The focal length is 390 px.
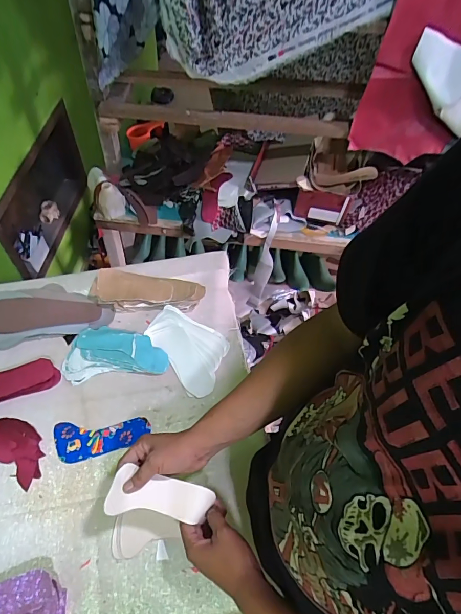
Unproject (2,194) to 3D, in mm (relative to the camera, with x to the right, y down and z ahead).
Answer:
(-722, -350, 1193)

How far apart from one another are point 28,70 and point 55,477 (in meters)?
1.24

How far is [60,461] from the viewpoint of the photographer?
25.51 inches

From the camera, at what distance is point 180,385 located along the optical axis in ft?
2.47

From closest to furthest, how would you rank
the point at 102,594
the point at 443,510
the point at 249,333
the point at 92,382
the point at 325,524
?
the point at 443,510 → the point at 325,524 → the point at 102,594 → the point at 92,382 → the point at 249,333

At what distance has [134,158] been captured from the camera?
4.029 feet

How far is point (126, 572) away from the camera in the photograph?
562 mm

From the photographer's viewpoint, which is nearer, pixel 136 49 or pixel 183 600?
pixel 183 600

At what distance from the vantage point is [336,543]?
29.2 centimetres

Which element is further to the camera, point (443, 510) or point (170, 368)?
point (170, 368)

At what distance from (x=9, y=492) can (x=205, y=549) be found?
384mm

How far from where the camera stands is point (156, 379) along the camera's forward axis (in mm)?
758

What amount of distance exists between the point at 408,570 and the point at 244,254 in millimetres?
1262

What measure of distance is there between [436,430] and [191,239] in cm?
100.7

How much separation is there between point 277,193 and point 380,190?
289 millimetres

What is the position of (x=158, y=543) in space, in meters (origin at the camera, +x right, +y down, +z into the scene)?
(-0.120, 0.392, 0.589)

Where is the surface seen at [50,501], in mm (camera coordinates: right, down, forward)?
(-315, 342, 612)

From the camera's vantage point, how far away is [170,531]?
59.9cm

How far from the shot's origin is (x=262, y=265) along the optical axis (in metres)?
1.23

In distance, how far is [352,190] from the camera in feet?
3.64

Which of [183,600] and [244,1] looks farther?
[244,1]

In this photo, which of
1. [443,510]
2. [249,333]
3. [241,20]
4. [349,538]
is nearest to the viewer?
[443,510]

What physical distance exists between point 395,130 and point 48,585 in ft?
3.69
